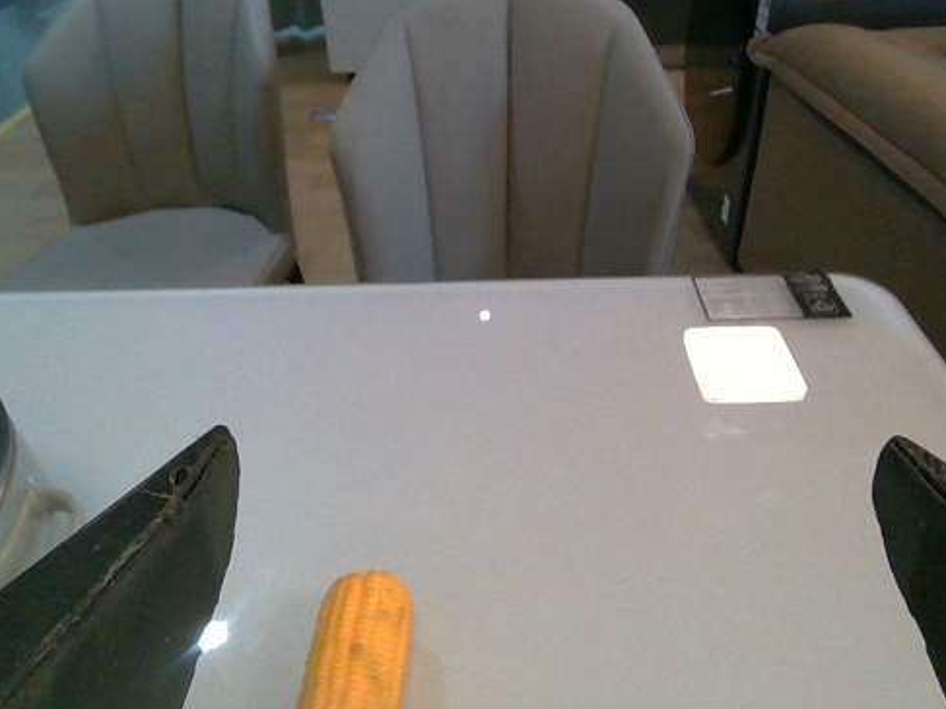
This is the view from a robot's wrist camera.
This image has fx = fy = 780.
the corn forward separation from the jaw tips along the gripper's axis - 16 centimeters
the corn lateral position vs fingertips - 8 centimeters left
Up/down to aim the gripper at the corn (camera frame) - down
